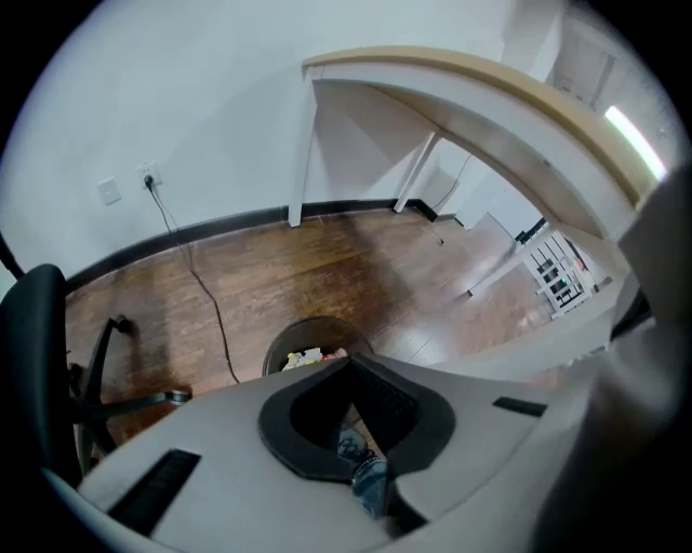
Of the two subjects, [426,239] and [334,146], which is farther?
[426,239]

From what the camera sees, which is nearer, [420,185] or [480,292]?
[480,292]

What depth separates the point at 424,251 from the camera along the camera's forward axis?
1163 mm

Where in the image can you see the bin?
(315, 341)

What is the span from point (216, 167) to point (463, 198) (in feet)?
7.395

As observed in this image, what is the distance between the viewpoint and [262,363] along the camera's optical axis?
461 millimetres

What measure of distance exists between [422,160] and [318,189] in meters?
0.858

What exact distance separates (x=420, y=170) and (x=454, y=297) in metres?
0.992

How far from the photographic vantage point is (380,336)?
0.659m

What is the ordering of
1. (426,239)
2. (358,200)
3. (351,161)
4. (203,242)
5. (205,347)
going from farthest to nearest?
(426,239)
(358,200)
(351,161)
(203,242)
(205,347)

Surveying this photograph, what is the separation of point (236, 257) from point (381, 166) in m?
0.995

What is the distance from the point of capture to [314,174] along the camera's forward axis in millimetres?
743

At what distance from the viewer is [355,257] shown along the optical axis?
2.902 feet

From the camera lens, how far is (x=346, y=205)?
3.481 ft

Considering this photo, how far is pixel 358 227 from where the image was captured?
1.059 meters

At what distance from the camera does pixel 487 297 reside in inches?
44.59

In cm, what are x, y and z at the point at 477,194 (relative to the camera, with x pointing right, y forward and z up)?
(158.7, 156.3, 99.2)

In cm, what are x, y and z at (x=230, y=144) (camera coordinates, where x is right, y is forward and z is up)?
(-43.2, 42.0, 48.5)
